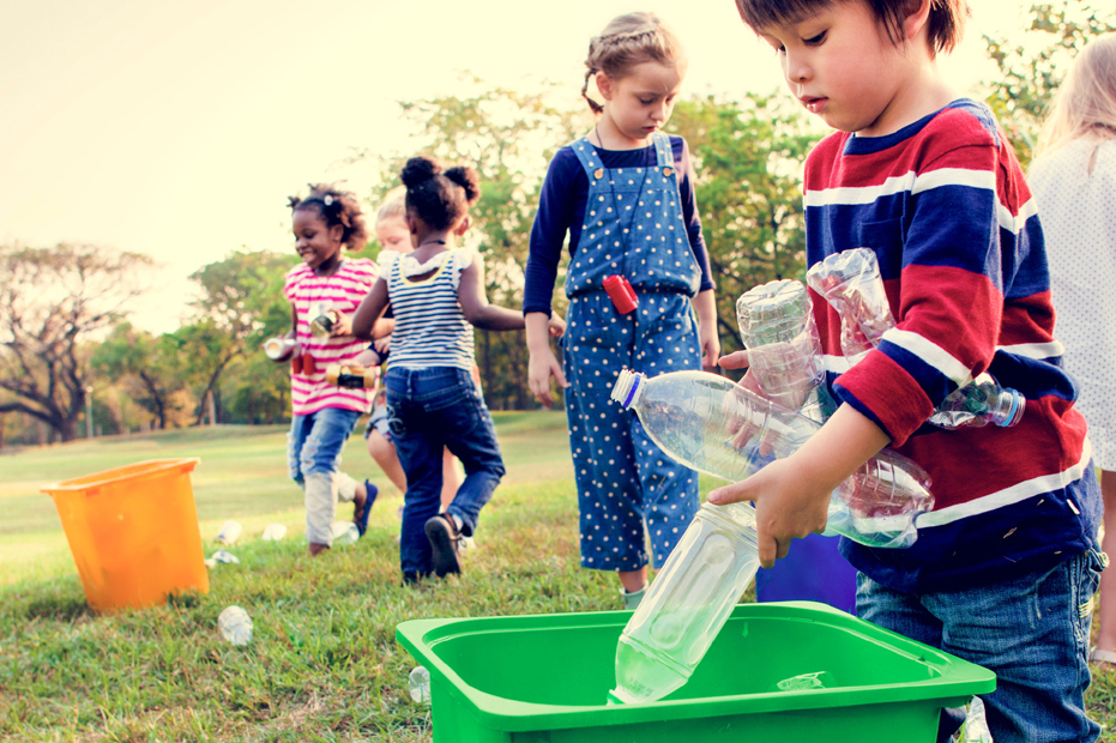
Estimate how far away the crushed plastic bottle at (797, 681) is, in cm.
126.4
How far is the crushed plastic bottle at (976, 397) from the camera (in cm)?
125.1
